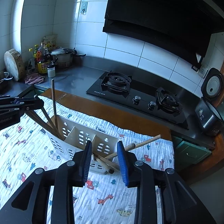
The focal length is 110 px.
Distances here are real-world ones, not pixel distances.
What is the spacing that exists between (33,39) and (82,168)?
3.821 ft

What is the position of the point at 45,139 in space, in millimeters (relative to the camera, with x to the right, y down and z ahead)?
(-255, 105, 340)

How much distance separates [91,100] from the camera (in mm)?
585

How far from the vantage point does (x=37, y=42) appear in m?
0.682

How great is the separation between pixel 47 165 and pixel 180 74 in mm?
1147

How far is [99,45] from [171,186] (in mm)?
1058

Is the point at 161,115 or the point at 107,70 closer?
the point at 161,115

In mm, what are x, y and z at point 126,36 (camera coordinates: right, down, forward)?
(135, -652, 748)

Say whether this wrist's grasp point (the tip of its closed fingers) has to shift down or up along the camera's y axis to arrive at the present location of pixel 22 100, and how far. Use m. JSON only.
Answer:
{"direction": "up", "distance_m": 0.066}

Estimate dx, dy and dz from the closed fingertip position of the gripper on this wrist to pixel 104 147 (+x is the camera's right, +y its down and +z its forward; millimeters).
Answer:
(-10, 55, 156)

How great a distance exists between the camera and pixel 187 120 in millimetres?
678

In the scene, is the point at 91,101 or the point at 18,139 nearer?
the point at 18,139

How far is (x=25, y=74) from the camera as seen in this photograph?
2.072ft

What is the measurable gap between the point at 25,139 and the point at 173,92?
46.02 inches

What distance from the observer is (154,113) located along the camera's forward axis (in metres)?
0.630

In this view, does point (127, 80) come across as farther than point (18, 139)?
Yes

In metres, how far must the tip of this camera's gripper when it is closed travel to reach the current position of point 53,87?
0.203

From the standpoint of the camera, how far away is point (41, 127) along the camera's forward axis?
0.374 meters

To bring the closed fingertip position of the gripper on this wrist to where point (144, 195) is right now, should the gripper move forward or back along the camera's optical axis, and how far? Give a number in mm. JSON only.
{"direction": "back", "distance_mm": 79}

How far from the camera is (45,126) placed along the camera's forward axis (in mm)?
205

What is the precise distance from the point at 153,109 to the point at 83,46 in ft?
2.850

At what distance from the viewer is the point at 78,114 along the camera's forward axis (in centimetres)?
47.5

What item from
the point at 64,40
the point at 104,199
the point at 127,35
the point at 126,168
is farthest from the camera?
the point at 64,40

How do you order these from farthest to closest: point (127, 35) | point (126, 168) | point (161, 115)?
point (127, 35) → point (161, 115) → point (126, 168)

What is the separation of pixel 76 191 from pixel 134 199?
18.3cm

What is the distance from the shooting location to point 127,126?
0.492 metres

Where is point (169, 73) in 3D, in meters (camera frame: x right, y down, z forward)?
(0.545, -0.362, 0.841)
